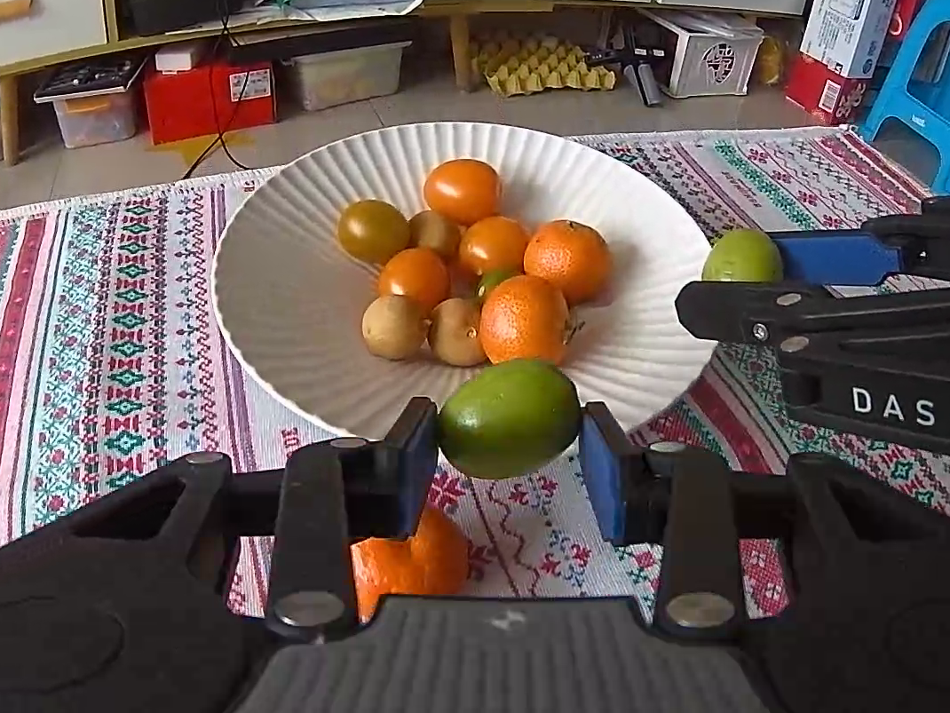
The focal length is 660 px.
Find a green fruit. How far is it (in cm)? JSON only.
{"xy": [510, 419], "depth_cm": 14.2}
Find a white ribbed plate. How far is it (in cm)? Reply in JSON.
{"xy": [278, 296], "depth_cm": 25.4}
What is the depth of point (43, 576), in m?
0.054
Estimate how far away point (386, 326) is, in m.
0.244
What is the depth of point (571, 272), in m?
0.270
